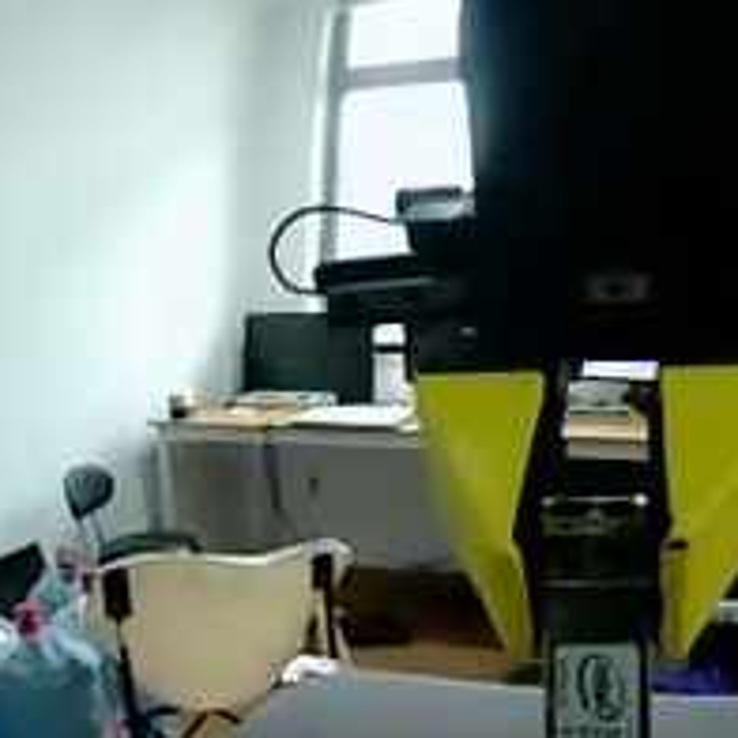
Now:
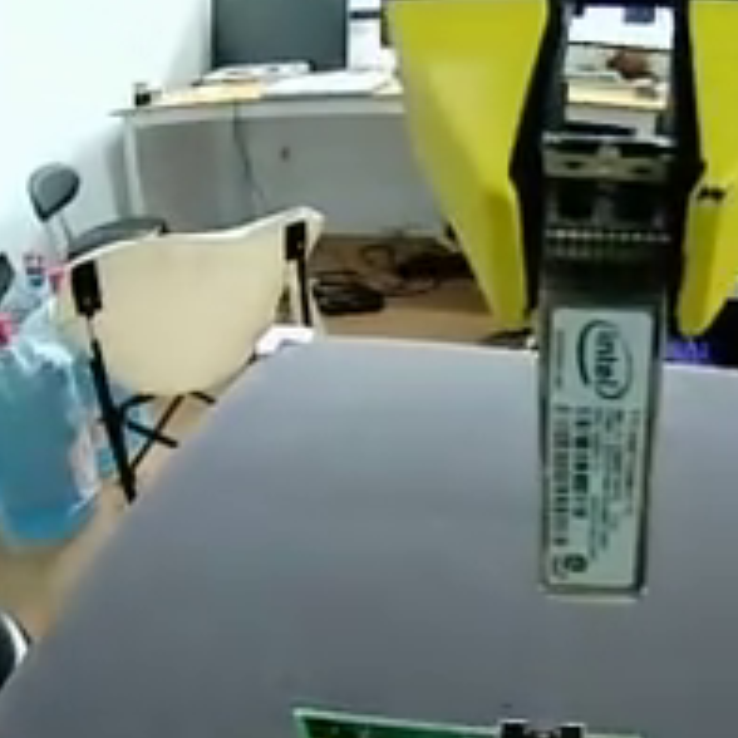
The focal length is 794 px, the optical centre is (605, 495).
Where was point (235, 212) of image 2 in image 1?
[263, 537]
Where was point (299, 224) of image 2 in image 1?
[326, 555]
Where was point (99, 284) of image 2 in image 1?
[130, 591]
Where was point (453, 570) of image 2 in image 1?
out of view
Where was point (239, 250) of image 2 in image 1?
[267, 575]
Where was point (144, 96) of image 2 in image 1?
[180, 410]
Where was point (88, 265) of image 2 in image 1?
[119, 571]
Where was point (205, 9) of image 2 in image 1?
[238, 330]
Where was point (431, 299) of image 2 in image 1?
[453, 635]
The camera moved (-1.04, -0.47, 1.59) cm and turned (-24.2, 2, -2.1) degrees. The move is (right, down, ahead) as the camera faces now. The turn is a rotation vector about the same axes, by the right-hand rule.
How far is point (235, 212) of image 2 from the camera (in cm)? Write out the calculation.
In image 1: (263, 537)
Lens distortion: too large to triangulate
Estimated depth ~ 277.3 cm
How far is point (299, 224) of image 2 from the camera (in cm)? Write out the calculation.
In image 1: (326, 555)
Lens distortion: too large to triangulate
Estimated depth ~ 123.4 cm
